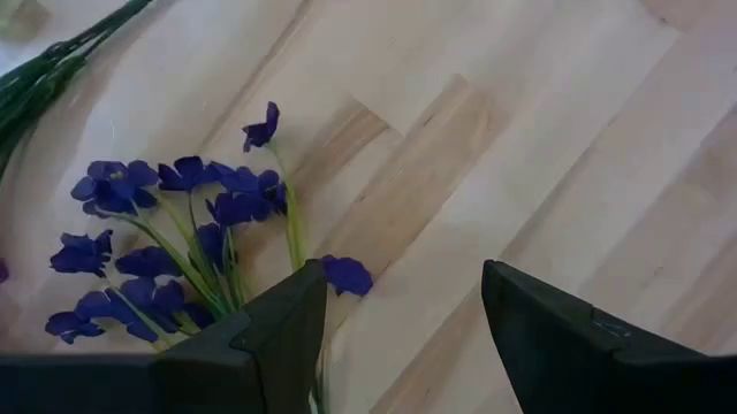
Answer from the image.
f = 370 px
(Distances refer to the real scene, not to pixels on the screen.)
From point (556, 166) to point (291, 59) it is 17.1 cm.
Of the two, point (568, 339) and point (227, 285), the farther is point (227, 285).
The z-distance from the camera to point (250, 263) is 23.2 cm.
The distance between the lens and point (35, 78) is 23.4 cm.
